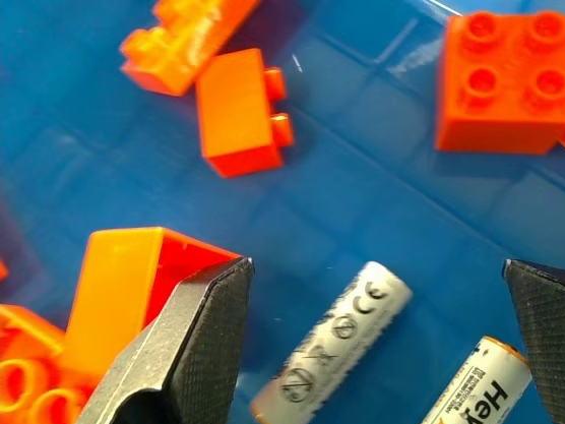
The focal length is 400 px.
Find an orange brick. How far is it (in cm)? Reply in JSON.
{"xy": [242, 134], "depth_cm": 11.6}
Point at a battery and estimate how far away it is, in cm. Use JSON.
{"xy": [317, 366], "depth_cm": 10.0}
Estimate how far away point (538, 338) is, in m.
0.085
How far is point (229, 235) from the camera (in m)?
0.123
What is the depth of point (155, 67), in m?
0.117
